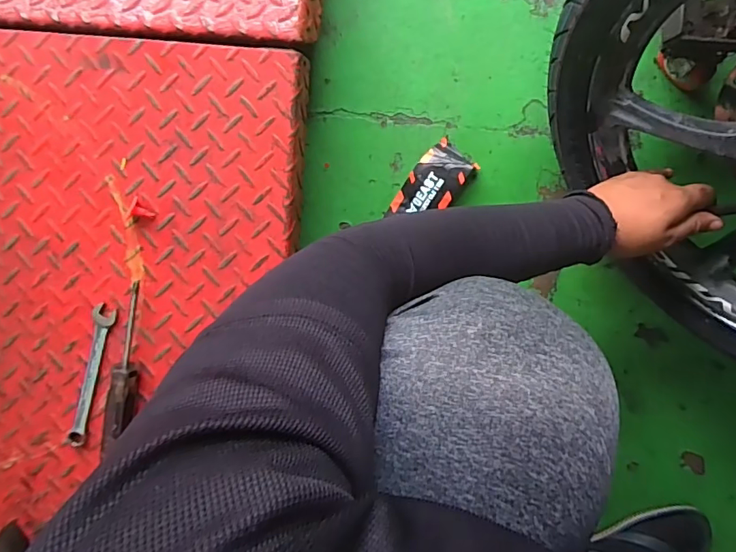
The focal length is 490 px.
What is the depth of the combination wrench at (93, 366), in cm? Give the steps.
Edges: (106, 305), (77, 447)
Real size across the line of sight ≈ 15.4 cm
Size in the image = √((106 − 77)² + (447 − 305)²) = 145 px
Distance from the camera = focal length × real size ÷ size in the image = 490 × 15.4 ÷ 145 = 52.0 cm
